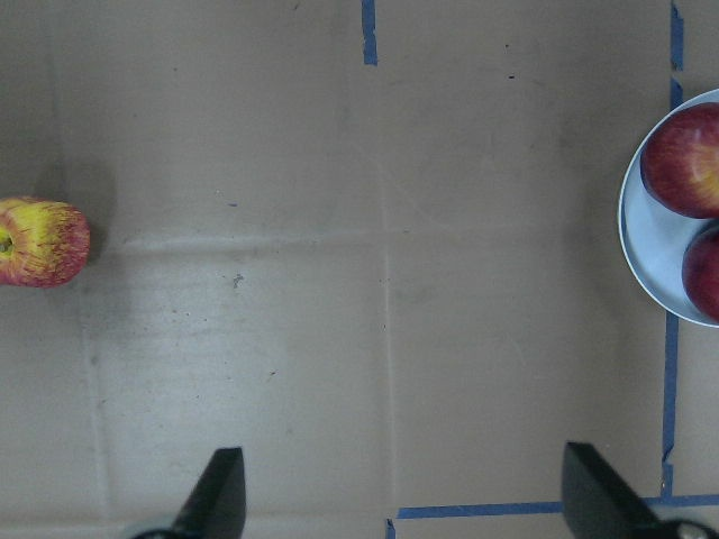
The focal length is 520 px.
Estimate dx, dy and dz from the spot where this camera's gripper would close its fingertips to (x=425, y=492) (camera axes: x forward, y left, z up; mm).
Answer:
(282, -42, -130)

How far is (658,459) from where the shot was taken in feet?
1.428

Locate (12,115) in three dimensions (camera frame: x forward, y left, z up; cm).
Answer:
(40.9, 27.5, 12.3)

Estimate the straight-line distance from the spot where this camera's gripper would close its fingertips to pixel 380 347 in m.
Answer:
0.268

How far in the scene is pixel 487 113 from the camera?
1.322 ft

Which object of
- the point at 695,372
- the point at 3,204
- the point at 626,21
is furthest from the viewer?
the point at 695,372

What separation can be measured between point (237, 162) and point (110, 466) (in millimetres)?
281

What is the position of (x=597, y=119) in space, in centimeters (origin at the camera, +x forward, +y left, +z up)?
(40.2, -18.2, 11.7)

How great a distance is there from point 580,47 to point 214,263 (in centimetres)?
33.0

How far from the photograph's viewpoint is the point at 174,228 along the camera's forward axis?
0.419 metres

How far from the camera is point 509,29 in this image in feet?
1.294

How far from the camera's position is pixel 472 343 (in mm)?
426

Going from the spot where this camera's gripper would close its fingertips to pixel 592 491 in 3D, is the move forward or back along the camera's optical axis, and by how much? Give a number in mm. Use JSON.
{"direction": "back", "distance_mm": 35}

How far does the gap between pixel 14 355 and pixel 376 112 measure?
0.361 metres

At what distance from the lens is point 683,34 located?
15.47 inches

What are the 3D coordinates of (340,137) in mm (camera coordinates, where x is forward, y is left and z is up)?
(407, 16, 104)

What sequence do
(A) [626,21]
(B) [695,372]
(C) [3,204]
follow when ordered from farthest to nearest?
(B) [695,372] > (A) [626,21] > (C) [3,204]

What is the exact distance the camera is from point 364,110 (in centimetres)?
40.4

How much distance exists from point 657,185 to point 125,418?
1.488 feet

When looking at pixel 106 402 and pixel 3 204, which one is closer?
pixel 3 204

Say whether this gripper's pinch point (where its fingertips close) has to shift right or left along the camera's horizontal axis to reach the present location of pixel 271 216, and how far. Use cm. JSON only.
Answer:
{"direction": "left", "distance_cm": 8.4}

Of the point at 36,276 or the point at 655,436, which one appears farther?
the point at 655,436

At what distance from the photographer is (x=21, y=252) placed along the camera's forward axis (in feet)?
1.181

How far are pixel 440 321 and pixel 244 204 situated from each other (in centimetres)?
18.4

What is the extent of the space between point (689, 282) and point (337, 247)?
26.8cm

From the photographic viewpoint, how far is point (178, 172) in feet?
1.354
